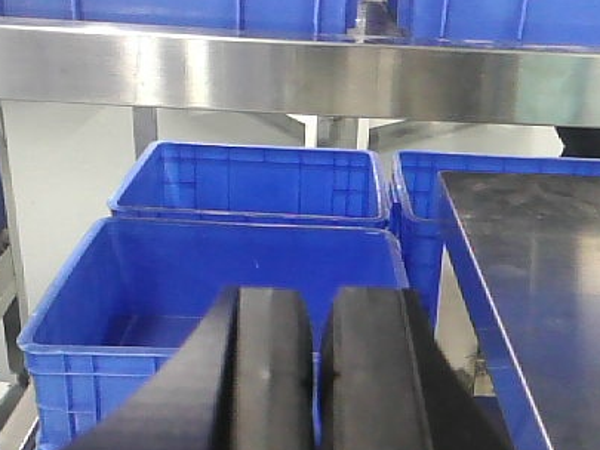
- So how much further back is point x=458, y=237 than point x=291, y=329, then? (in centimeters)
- About 41.1cm.
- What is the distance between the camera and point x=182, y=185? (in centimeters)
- About 123.8cm.
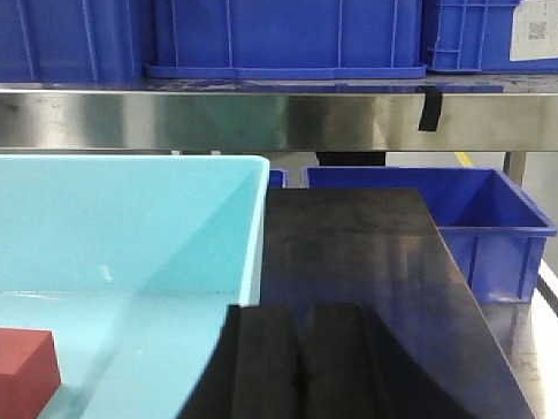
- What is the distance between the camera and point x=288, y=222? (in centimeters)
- About 53.1cm.
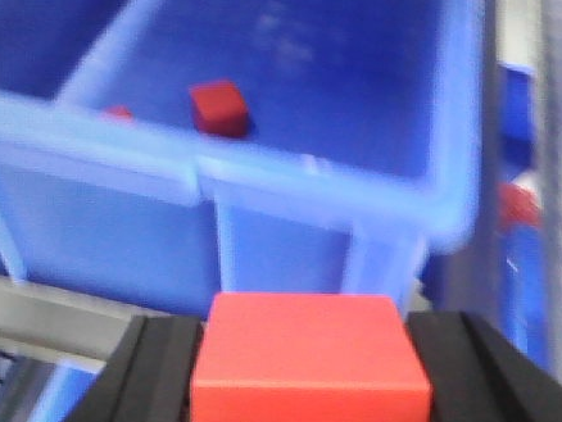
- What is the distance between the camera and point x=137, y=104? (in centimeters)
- About 55.3cm.
